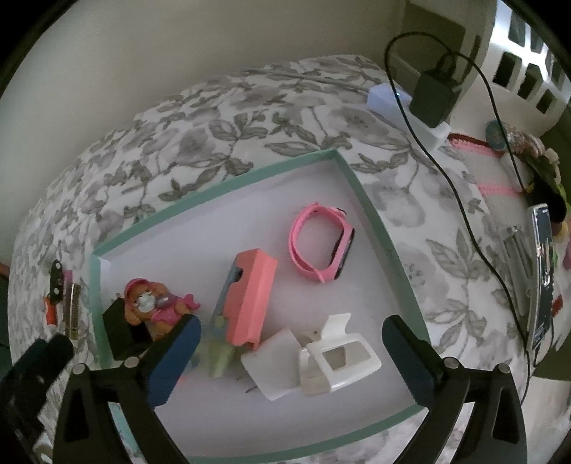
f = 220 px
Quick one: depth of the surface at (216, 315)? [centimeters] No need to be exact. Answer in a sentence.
Measured from the camera, the surface at (216, 315) is 16 centimeters away.
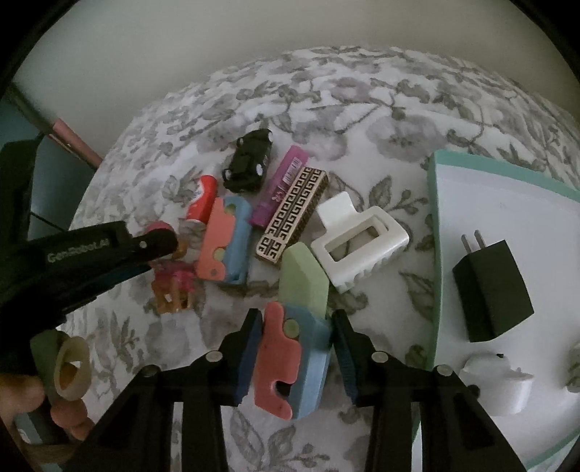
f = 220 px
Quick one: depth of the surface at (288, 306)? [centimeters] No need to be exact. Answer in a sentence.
Measured from the camera, the surface at (288, 306) is 11 centimeters away.
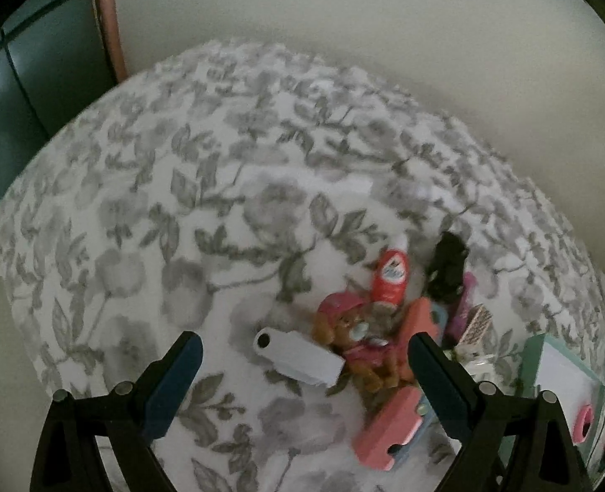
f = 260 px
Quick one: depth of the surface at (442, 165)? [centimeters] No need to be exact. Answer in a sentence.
Measured from the camera, the surface at (442, 165) is 30 centimeters away.
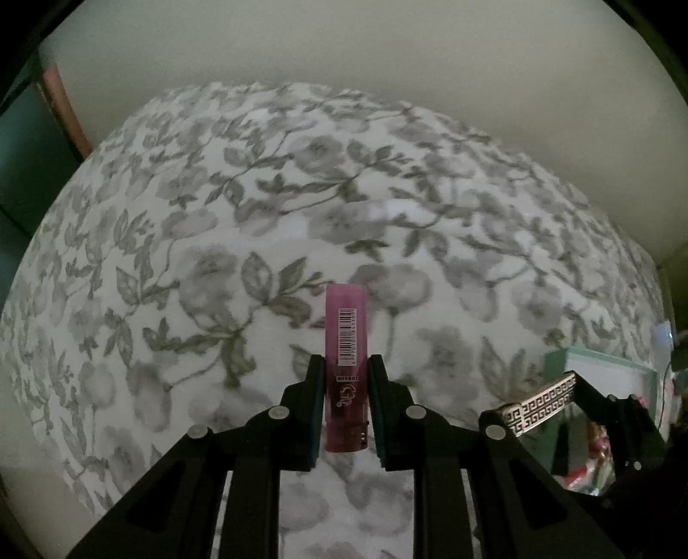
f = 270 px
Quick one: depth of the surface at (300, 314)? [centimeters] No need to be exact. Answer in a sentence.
Measured from the camera, the surface at (300, 314) is 20 centimeters away.
